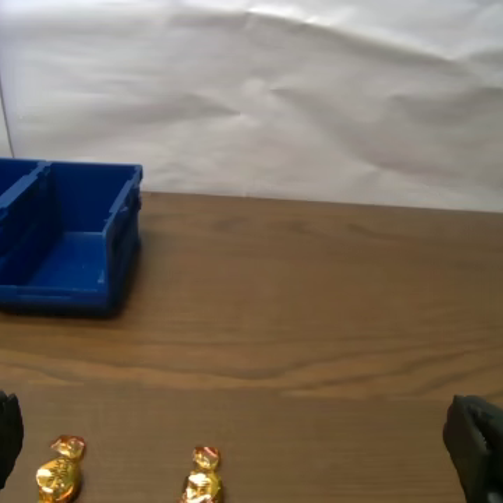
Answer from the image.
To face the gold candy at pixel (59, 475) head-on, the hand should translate 97 mm left and 144 mm down.
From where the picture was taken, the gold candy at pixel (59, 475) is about 242 mm away.
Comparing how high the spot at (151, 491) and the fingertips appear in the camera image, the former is lower.
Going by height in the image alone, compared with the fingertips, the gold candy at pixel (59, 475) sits lower.
